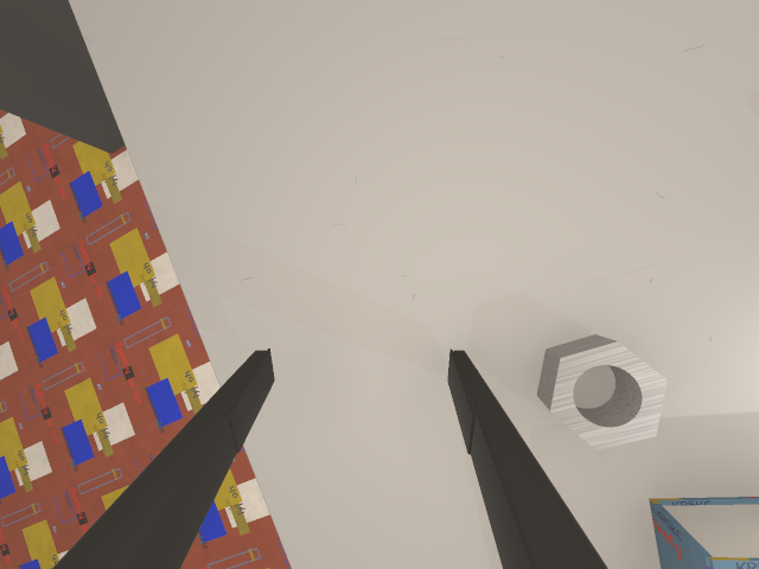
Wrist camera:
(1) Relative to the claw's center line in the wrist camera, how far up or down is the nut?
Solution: Down by 0.3 cm.
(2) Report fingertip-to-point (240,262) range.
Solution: 7.6 cm.
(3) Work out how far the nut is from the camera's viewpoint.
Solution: 11.5 cm.
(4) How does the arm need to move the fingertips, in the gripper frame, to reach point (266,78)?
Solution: Left by 4.6 cm, then up by 11.1 cm, then forward by 6.6 cm.
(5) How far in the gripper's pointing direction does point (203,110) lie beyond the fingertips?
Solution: 6.7 cm.
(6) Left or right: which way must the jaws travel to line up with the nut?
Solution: Right.
